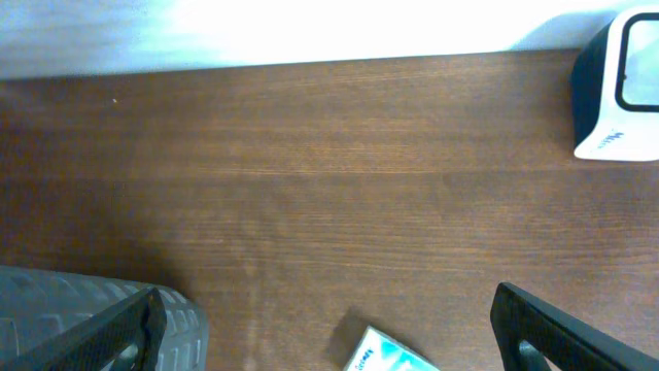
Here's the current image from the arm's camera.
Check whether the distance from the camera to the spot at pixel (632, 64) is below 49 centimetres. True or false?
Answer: True
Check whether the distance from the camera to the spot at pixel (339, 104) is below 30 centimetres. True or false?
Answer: False
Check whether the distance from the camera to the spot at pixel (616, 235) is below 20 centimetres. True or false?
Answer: False
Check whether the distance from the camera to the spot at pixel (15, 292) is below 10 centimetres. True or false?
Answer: False
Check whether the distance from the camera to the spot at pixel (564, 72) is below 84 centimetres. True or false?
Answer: True
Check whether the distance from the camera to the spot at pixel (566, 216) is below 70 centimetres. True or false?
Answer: True
